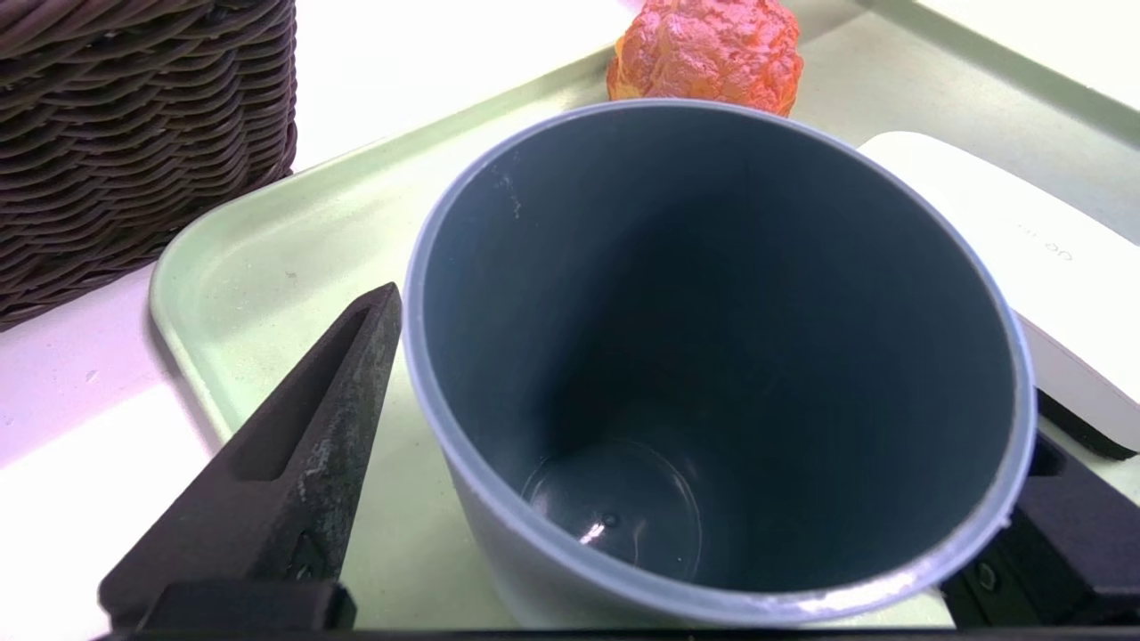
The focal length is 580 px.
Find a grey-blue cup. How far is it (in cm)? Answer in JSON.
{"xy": [714, 344], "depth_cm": 12.0}
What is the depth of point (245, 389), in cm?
16.9
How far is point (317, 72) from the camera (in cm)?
26.8
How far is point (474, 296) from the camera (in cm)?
9.1
